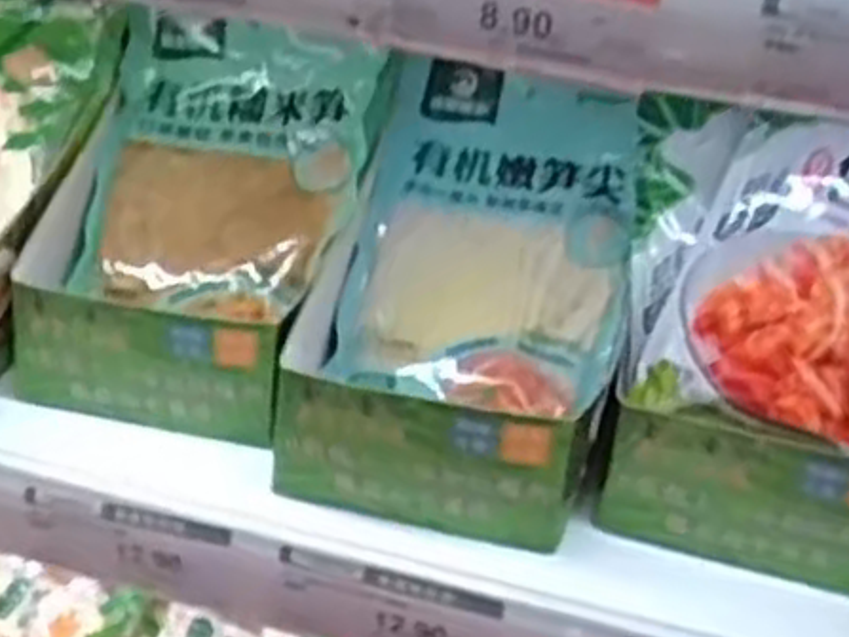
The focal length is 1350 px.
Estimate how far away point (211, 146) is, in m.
0.700
